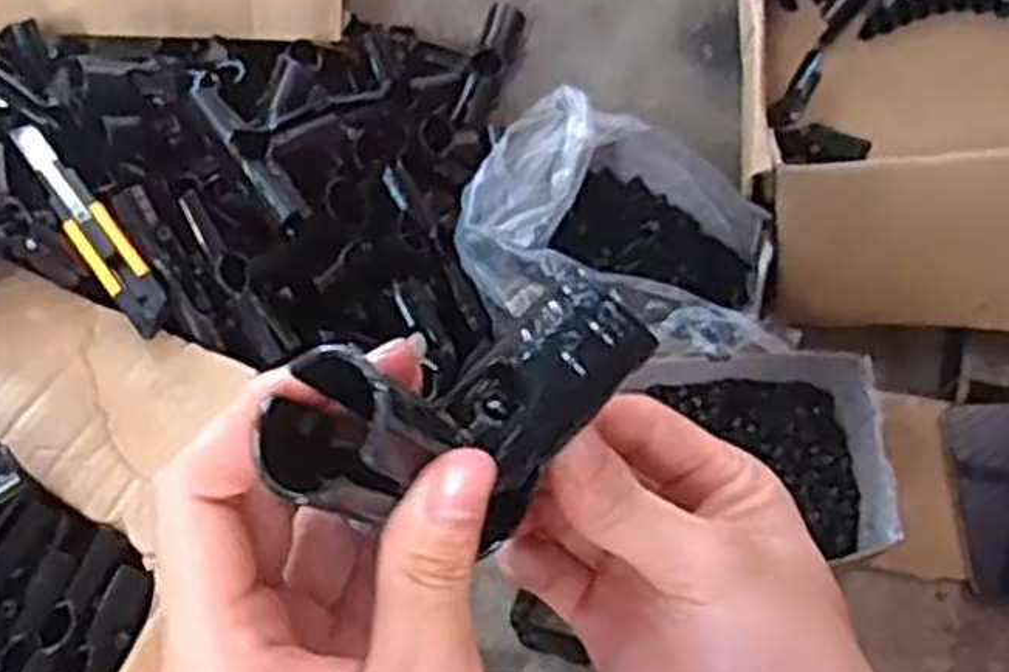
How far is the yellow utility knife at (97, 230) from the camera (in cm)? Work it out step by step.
Edges: (16, 127), (164, 330)
Real span across the view ~ 17.6 cm
Span in pixels = sqrt((164 - 16)**2 + (330 - 127)**2) = 251 px
Focal length ~ 1070 px
Distance = focal length * real span / span in pixels = 1070 * 17.6 / 251 = 75.0 cm
